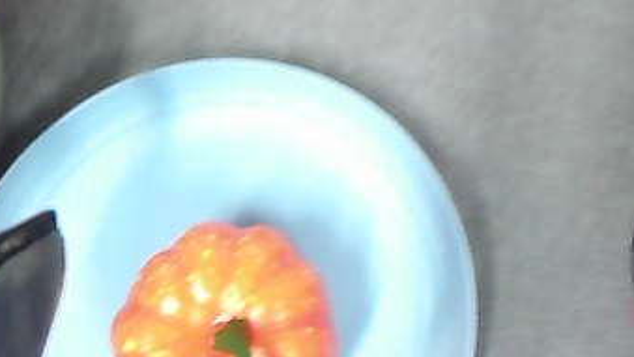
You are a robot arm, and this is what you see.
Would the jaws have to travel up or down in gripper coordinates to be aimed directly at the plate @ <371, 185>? Down.
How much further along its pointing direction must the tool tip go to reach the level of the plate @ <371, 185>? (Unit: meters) Approx. 0.195 m.
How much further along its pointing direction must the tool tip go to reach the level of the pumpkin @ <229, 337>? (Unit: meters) Approx. 0.112 m.
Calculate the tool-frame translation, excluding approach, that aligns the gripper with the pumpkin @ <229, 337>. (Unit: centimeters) 3.9 cm left, 11.0 cm down.
